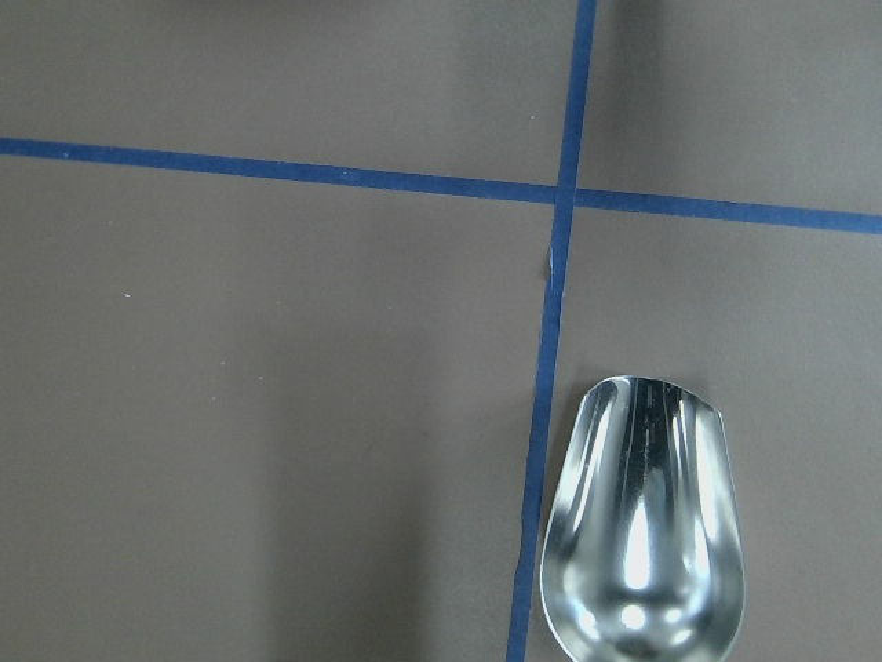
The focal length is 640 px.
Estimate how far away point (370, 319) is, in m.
0.35
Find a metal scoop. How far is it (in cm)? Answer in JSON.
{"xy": [641, 575], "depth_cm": 32.3}
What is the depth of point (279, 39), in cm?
36.1
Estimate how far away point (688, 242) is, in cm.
34.4
